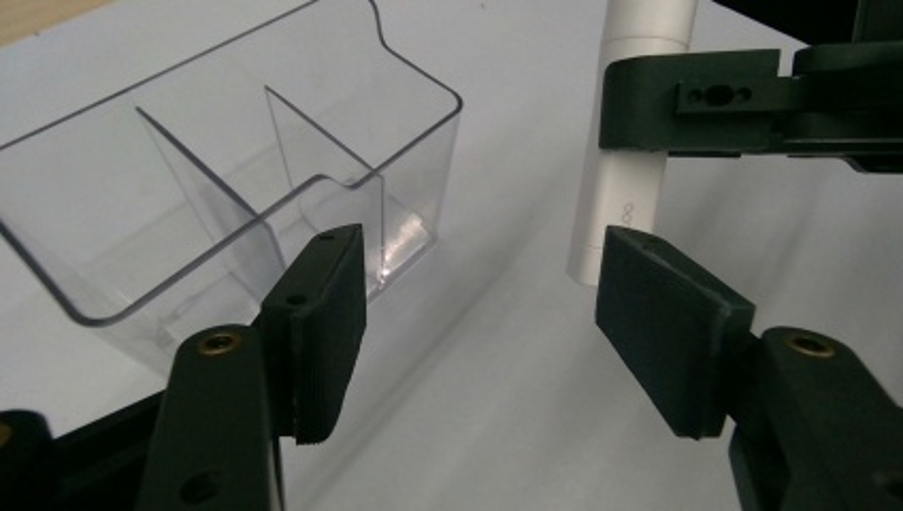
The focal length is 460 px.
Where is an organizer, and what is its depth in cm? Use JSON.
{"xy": [280, 141], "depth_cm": 18.6}
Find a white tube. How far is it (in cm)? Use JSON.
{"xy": [648, 24], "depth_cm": 12.2}
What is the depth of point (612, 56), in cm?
12.8
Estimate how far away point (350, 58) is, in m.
0.18
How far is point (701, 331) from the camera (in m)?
0.07
